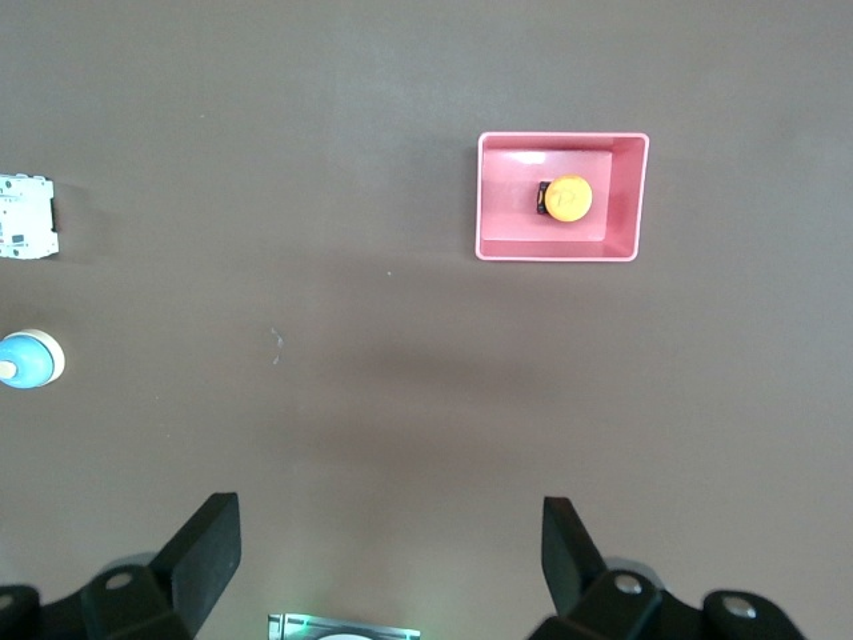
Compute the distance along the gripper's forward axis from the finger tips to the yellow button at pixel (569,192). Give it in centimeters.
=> 28.5
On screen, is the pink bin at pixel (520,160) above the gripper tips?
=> Yes.
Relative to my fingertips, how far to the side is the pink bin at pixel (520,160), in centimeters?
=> 10.3 right
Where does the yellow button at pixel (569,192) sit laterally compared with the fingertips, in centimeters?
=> 13.1 right
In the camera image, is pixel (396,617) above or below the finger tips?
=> Below.
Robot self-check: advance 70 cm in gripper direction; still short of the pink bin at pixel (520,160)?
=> No.
